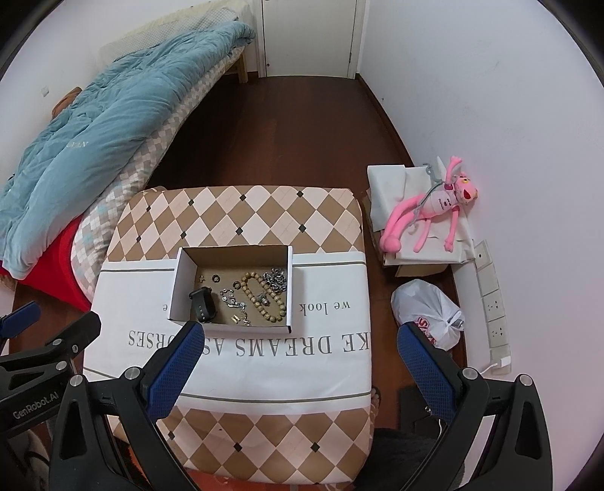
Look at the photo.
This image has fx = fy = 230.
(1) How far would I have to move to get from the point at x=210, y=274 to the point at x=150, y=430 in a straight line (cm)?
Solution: About 37.3 cm apart.
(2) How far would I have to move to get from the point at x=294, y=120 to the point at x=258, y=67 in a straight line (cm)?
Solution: About 101.4 cm apart.
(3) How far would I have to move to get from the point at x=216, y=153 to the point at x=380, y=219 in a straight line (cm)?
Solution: About 98.7 cm apart.
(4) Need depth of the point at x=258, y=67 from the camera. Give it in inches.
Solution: Around 64.9 in.
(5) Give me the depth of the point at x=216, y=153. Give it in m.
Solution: I'd estimate 1.195 m.
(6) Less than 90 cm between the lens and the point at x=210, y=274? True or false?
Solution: True.
